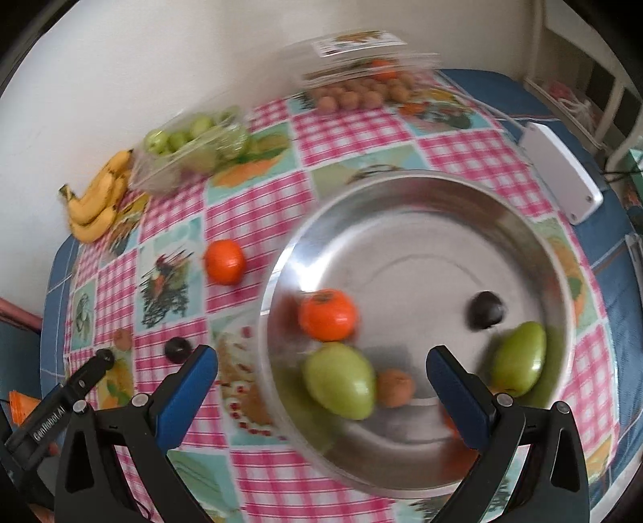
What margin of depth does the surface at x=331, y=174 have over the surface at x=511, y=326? Depth-wise, the surface at x=331, y=174 exceeds the surface at x=511, y=326 by 0.083 m.
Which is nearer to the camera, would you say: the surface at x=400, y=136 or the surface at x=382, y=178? Comparing the surface at x=400, y=136 and the surface at x=382, y=178, the smaller distance from the camera belongs to the surface at x=382, y=178.
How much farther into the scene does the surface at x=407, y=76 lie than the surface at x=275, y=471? The additional distance from the camera to the surface at x=407, y=76, beyond the surface at x=275, y=471, is 0.083 m.
